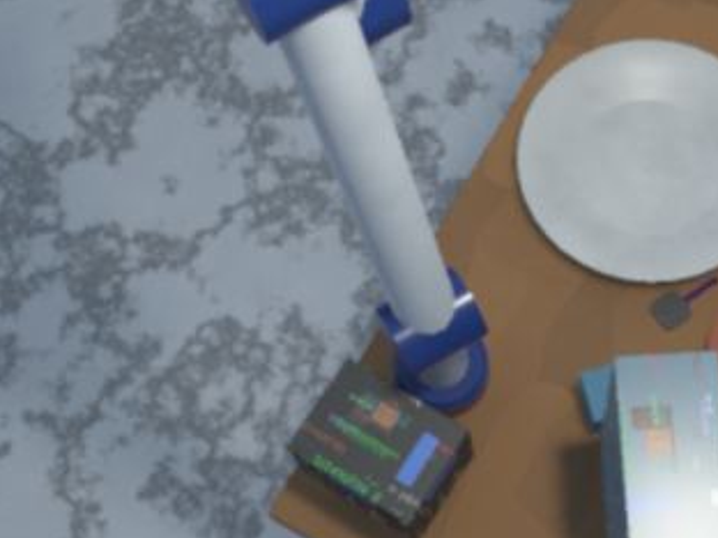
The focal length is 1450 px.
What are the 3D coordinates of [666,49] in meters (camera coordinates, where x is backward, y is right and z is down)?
(-1.141, 0.245, -0.175)

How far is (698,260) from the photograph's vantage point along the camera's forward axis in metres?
1.079

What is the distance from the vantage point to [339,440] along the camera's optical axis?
39.41 inches

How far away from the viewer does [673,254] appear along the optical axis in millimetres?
1089

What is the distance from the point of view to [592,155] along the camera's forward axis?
3.722ft

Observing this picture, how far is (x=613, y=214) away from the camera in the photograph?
1115mm

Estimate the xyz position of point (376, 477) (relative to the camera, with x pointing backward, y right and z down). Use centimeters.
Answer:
(-98.9, 1.2, 14.2)

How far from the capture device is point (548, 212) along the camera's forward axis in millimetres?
1107

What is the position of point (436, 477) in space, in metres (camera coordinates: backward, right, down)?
(-0.984, 0.053, 0.142)

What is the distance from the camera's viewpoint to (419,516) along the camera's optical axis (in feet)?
3.270

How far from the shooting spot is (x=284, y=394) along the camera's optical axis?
2.067 metres

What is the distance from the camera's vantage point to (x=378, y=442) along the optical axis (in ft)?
3.272
